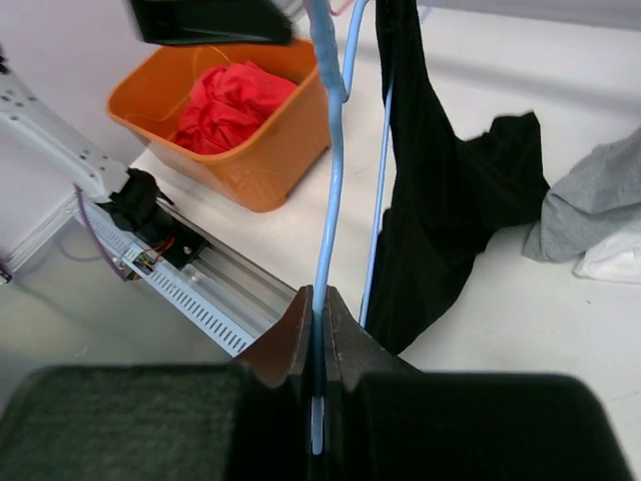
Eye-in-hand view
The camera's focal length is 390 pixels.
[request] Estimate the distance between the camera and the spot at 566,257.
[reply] about 49.4 centimeters
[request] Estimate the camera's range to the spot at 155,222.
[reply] about 65.5 centimeters
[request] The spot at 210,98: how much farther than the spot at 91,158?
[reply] about 12.4 centimeters
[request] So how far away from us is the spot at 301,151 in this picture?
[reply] about 64.7 centimeters
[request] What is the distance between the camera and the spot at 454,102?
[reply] about 70.4 centimeters
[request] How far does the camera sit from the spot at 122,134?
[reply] about 88.8 centimeters
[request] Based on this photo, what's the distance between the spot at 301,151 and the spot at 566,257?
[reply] about 41.4 centimeters
